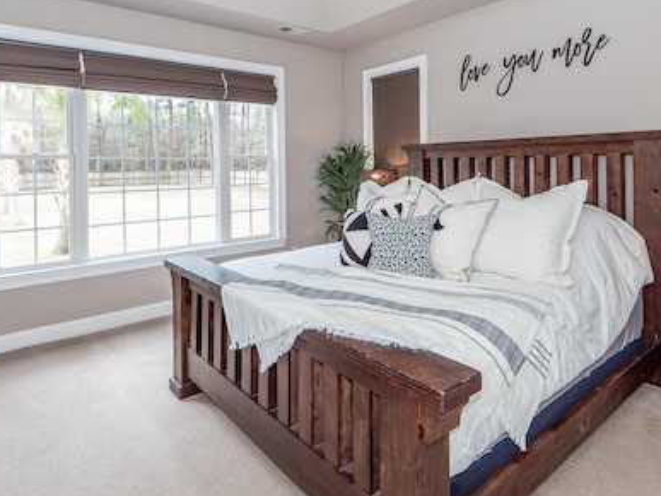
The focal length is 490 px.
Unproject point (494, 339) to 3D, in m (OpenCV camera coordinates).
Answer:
(0.54, 0.30, 1.60)

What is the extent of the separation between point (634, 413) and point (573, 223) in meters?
1.07

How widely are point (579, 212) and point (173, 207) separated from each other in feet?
11.0

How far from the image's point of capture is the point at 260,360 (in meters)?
2.09

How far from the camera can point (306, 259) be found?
289 centimetres

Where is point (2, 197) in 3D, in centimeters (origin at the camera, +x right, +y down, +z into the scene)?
(-234, -37, 366)

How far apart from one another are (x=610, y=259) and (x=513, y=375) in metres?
1.28

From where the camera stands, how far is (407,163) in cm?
458

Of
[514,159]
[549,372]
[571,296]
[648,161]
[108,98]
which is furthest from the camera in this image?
[108,98]

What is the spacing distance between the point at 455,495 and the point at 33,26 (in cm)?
395

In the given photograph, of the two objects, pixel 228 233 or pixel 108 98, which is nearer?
pixel 108 98

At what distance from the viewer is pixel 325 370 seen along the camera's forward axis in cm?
172

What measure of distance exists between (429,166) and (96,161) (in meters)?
2.68

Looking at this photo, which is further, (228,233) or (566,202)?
(228,233)

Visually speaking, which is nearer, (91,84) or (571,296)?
(571,296)

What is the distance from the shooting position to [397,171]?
15.4 ft

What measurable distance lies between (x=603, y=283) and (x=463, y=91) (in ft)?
7.16

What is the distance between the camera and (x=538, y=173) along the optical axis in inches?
127

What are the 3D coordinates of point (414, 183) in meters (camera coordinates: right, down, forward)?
(0.55, -0.42, 3.17)

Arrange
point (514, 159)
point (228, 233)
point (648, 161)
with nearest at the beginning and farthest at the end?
1. point (648, 161)
2. point (514, 159)
3. point (228, 233)

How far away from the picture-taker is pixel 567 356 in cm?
194

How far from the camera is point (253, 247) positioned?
4824mm

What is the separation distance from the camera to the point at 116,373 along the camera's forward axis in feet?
10.6
